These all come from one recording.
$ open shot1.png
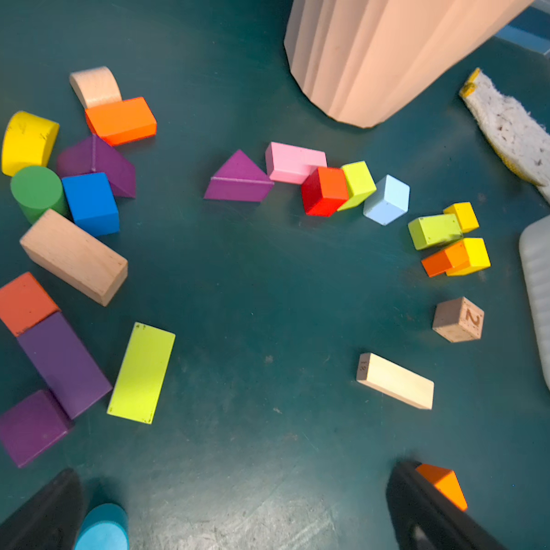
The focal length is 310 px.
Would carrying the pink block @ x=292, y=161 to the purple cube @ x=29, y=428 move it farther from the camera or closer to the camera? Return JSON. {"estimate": "closer"}
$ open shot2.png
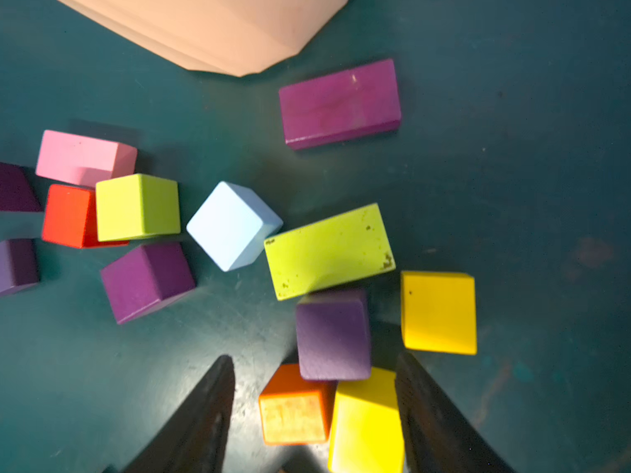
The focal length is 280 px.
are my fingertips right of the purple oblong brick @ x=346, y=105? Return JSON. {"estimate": false}
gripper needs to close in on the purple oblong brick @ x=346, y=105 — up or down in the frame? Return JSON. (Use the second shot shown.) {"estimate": "up"}
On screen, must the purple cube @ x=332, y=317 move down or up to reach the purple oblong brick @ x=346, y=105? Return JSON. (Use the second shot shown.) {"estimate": "up"}
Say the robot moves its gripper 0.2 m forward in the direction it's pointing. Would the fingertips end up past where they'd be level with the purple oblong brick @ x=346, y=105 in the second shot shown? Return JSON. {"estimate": true}
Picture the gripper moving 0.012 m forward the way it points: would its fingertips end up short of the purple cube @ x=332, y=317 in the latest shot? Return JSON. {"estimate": true}
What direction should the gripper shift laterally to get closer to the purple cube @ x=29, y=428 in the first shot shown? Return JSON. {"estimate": "left"}
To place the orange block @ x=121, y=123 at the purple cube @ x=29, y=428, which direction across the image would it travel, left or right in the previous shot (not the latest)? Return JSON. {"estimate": "left"}
